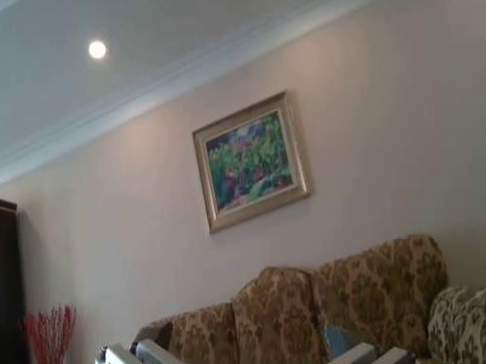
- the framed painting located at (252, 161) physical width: 0.78 m.
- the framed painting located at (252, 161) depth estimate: 2.42 m.
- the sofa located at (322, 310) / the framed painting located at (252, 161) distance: 1.00 m.
